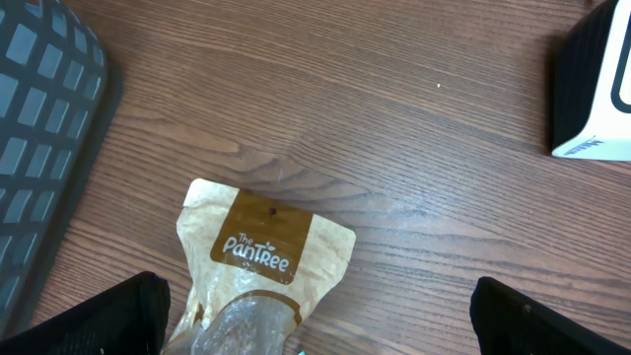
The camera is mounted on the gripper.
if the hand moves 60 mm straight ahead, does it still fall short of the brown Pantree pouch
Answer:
yes
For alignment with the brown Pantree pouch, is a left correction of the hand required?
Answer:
yes
